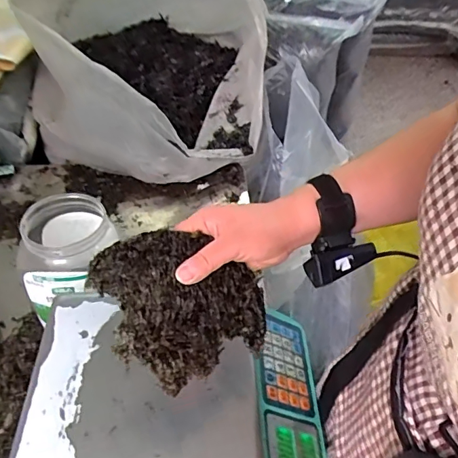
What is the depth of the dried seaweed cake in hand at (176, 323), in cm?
42.8
